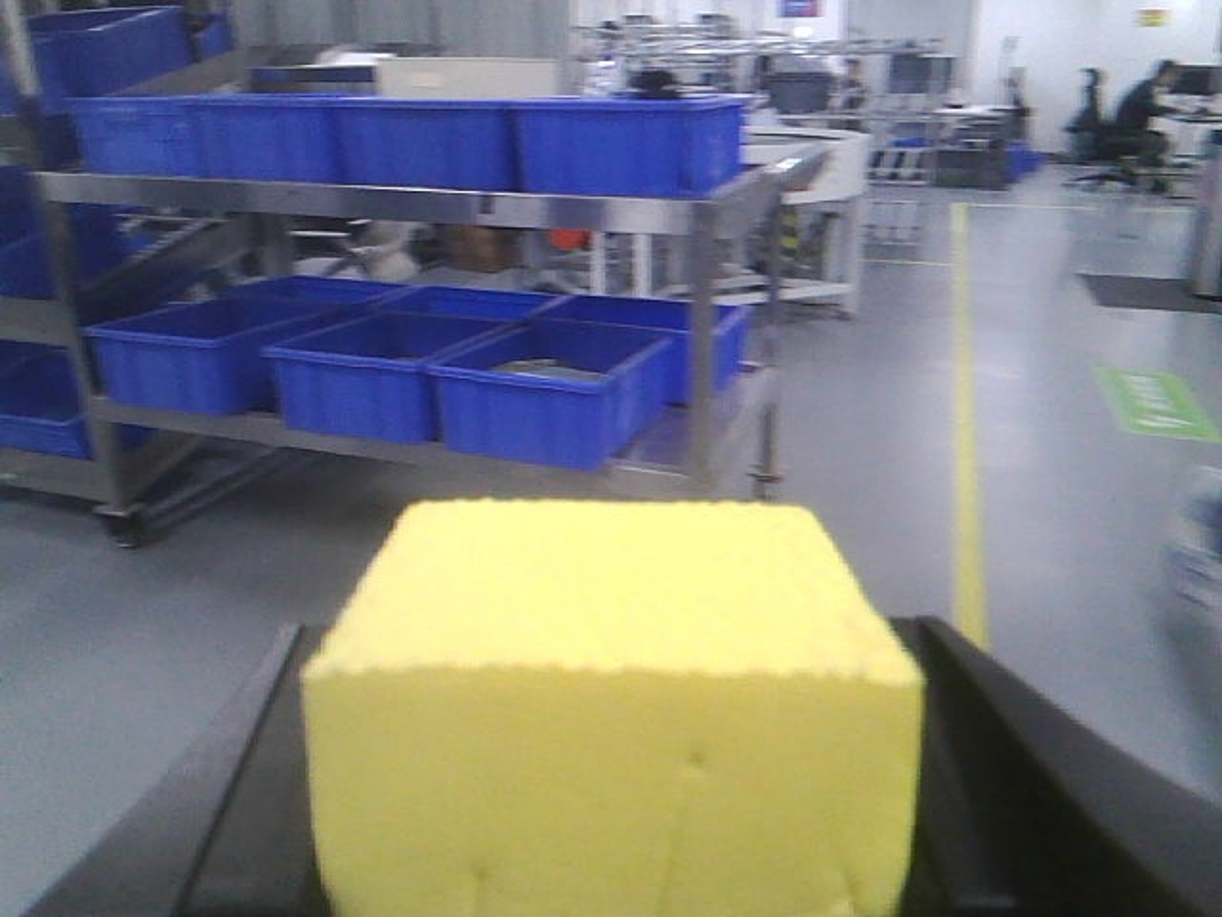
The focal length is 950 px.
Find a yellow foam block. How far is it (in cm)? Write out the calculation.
Position in the image: (583, 707)
Edges: (306, 708), (921, 708)
Apparent size = 921 - 306 = 615 px
Actual size ≈ 4.9 cm
Depth = focal length * actual size / apparent size = 950 * 4.9 / 615 = 7.6 cm
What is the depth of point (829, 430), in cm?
291.4
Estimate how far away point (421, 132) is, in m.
1.72
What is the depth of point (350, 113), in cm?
174.8
